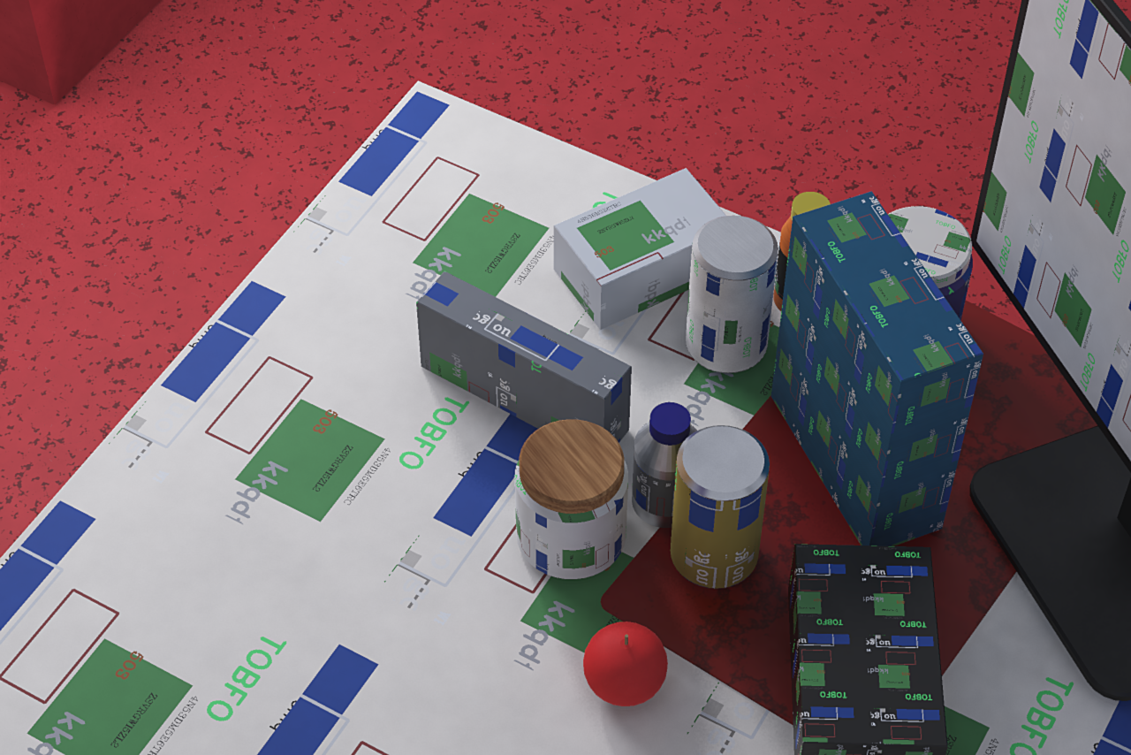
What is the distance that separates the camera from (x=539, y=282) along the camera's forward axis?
73.22 inches

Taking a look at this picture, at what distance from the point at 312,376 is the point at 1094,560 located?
62.4 cm

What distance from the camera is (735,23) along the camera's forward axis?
315.2 cm

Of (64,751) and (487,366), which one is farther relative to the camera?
(487,366)

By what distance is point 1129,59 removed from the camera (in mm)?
1462

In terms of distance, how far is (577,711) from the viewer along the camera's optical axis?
1610 mm

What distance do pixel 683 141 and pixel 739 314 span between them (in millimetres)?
1300

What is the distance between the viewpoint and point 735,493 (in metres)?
1.58

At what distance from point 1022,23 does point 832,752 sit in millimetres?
526

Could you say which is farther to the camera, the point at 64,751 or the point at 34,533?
the point at 34,533

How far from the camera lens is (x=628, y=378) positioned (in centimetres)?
170.8

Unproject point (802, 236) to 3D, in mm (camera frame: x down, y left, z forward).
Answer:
(-101, -170, 1611)

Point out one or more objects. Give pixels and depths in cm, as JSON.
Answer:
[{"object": "can", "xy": [731, 293], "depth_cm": 172.0}]

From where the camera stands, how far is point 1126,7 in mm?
3174

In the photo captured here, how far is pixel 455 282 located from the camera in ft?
5.75

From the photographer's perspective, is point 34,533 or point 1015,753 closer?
point 1015,753

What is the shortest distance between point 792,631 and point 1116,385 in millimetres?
293

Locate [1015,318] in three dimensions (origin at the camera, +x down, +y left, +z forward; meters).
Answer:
(-0.074, -0.564, 2.821)
